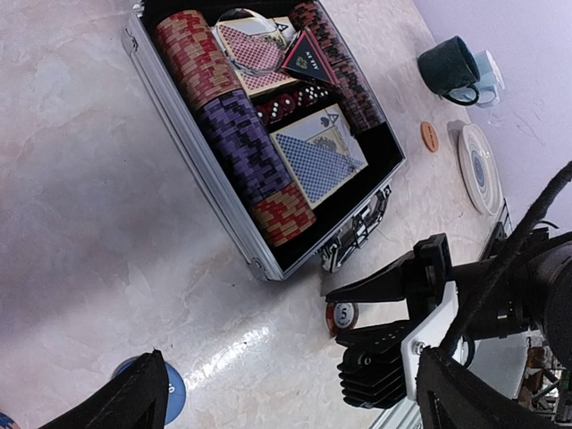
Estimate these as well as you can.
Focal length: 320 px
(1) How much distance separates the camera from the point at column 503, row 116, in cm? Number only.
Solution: 59.9
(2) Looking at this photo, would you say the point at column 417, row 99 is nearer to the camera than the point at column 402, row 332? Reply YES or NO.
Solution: NO
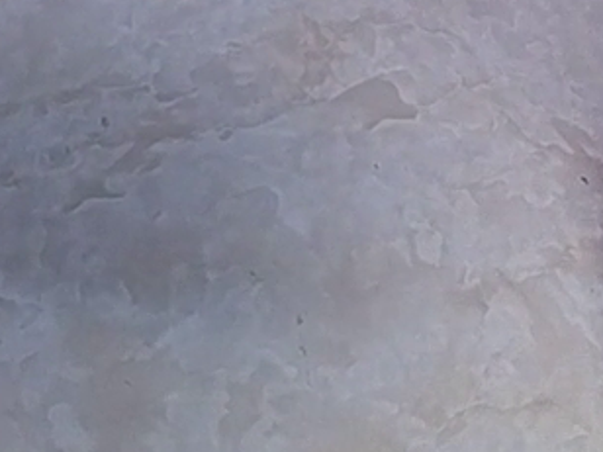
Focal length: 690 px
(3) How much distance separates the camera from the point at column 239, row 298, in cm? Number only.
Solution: 30.0
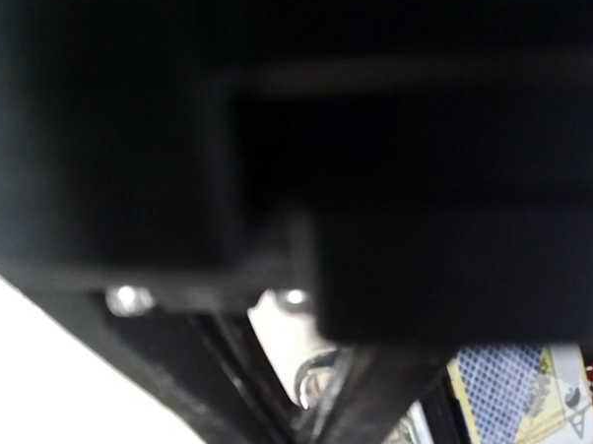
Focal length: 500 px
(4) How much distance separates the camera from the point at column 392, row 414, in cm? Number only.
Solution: 7.0
